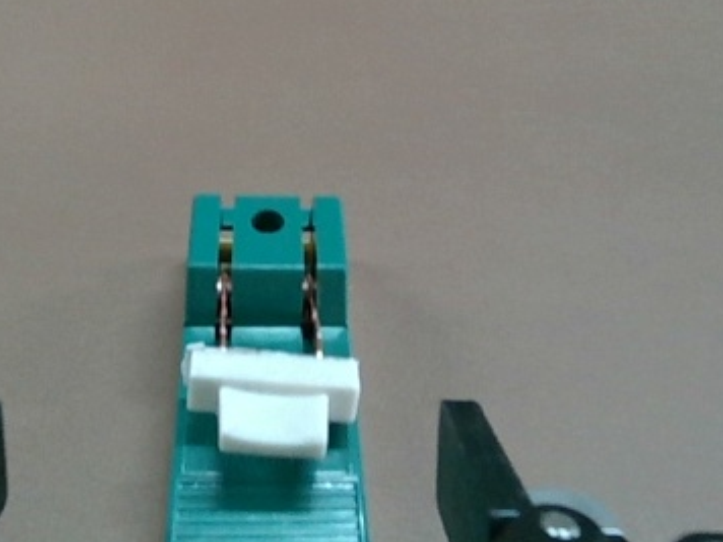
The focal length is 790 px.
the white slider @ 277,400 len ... 0.037 metres
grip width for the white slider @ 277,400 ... 0.023 metres
